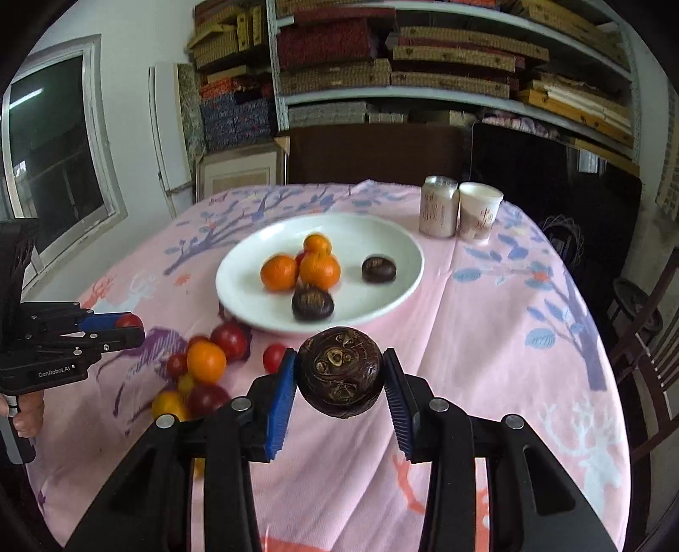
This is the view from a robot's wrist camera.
straight-line distance the point at (x=376, y=169) to the point at (x=356, y=451) (cm): 115.5
the paper cup located at (x=479, y=209) distance from lens (cm): 33.5
the can located at (x=439, y=206) distance to camera (cm): 36.6
the point at (x=356, y=451) vs the dark brown wrinkled fruit located at (x=339, y=372) farther: point at (x=356, y=451)
